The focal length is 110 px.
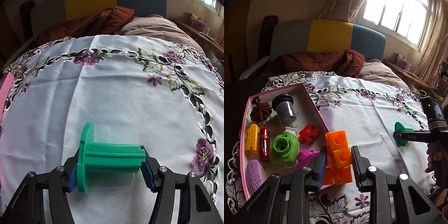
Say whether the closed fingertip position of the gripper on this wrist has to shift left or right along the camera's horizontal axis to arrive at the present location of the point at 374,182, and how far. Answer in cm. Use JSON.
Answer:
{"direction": "right", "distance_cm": 2.4}

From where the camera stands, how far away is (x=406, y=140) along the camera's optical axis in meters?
0.198

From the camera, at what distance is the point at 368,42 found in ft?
2.749

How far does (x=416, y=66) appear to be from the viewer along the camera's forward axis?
1237 mm

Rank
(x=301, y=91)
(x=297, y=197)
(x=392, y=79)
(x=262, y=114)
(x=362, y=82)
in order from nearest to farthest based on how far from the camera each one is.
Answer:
(x=297, y=197) → (x=262, y=114) → (x=301, y=91) → (x=362, y=82) → (x=392, y=79)

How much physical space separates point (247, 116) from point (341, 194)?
0.966 ft

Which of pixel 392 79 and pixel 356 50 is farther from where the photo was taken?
pixel 356 50

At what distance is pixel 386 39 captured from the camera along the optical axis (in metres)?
1.033

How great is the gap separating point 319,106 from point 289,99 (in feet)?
0.329

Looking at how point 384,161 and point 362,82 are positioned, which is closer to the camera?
point 384,161

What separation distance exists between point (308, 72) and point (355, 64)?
0.393 metres

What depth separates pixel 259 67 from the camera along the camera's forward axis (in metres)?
0.639

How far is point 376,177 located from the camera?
0.062 metres

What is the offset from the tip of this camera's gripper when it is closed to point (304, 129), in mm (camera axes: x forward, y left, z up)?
(86, 69, 10)

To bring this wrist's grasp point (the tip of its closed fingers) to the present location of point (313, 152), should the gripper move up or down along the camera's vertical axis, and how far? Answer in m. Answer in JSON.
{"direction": "down", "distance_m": 0.021}

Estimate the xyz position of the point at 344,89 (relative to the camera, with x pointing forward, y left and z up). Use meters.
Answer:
(0.399, -0.033, 0.087)

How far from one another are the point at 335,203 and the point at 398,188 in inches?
5.30

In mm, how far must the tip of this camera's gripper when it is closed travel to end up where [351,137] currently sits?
119

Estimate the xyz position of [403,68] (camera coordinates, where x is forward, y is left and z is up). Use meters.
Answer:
(1.145, -0.909, 0.613)

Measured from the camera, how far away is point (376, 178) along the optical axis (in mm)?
61

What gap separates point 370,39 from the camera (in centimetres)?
82.1

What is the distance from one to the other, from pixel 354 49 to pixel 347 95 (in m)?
0.733

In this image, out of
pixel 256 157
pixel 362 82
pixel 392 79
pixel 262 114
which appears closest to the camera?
pixel 256 157

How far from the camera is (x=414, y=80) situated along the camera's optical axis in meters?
0.862

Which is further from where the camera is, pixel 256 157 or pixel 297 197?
pixel 256 157

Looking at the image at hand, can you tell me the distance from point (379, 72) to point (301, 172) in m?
0.754

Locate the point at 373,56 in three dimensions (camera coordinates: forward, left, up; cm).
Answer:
(92.2, -36.9, 56.8)
